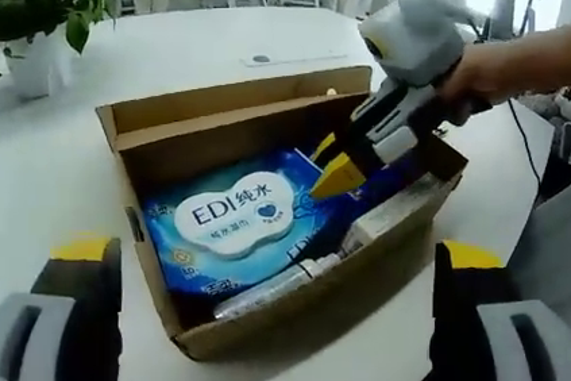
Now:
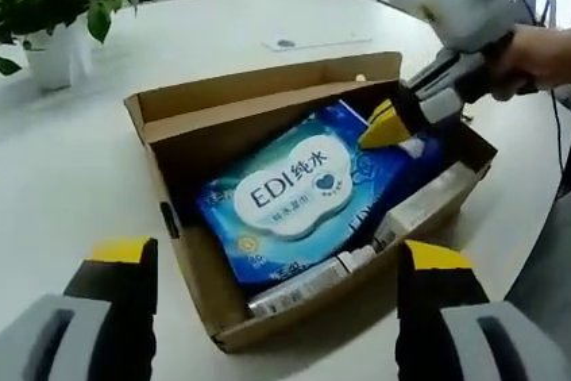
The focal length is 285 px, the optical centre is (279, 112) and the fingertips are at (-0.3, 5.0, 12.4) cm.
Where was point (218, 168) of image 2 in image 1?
[187, 178]
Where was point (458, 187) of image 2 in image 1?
[425, 198]
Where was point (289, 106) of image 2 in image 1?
[260, 117]
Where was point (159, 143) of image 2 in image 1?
[129, 151]
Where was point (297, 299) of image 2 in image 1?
[261, 303]
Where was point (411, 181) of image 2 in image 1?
[371, 196]
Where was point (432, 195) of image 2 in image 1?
[397, 206]
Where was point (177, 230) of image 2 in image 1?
[142, 234]
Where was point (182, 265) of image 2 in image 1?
[145, 267]
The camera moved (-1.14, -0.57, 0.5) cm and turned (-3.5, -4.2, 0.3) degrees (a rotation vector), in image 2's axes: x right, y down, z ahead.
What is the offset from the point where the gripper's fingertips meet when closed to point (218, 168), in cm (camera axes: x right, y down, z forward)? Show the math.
Same point in image 1: (187, 178)
Lens distortion: too large to triangulate
Estimated depth ~ 24.8 cm
Right of the camera ~ -5.5 cm
Down from the camera ~ 4.9 cm
Offset = (right, down, depth) - fingertips = (-5.5, 4.9, 24.8) - (-0.3, 5.0, 12.4) = (-5.2, -0.1, 12.4) cm
Between the fingers? no
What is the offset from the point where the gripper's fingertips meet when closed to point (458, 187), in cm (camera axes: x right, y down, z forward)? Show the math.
Same point in image 1: (425, 198)
Lens distortion: too large to triangulate
Estimated depth ~ 21.7 cm
Right of the camera ~ 16.3 cm
Down from the camera ~ 6.8 cm
Offset = (right, down, depth) - fingertips = (16.3, 6.8, 21.7) - (-0.3, 5.0, 12.4) = (16.6, 1.8, 9.3) cm
Between the fingers? no
